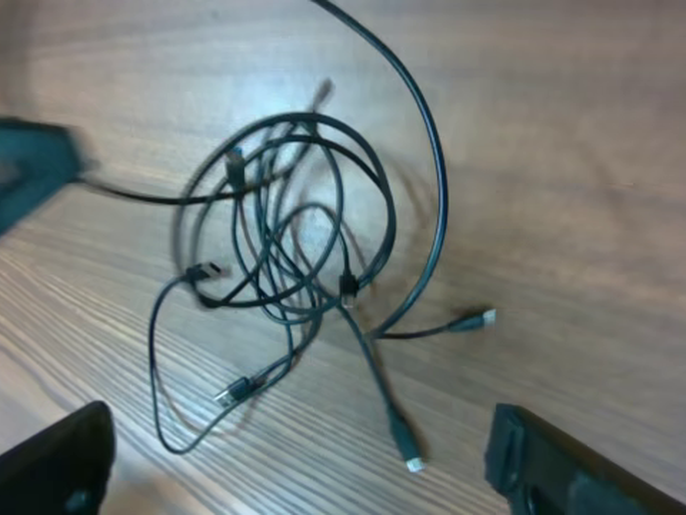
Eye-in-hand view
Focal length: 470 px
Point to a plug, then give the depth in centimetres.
(482, 318), 27.7 cm

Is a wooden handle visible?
no

